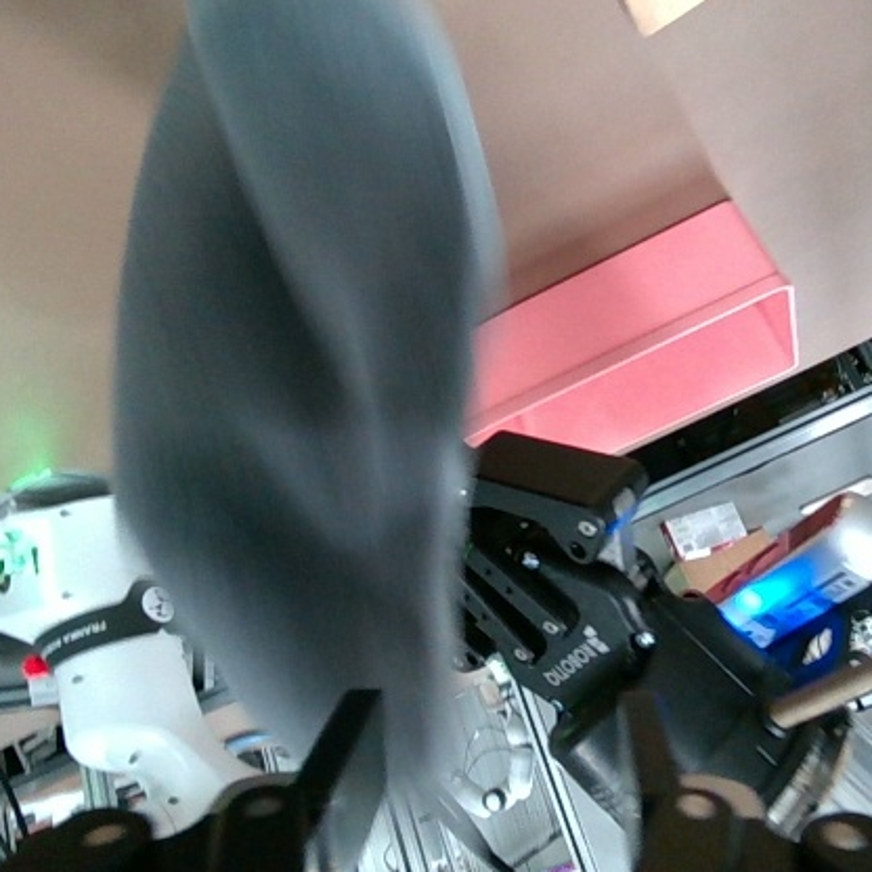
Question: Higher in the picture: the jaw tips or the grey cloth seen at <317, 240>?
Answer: the grey cloth seen at <317, 240>

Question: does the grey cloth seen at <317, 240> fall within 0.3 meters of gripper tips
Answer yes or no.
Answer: yes

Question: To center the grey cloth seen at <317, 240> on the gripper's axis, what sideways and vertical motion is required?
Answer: left by 0.048 meters, up by 0.105 meters

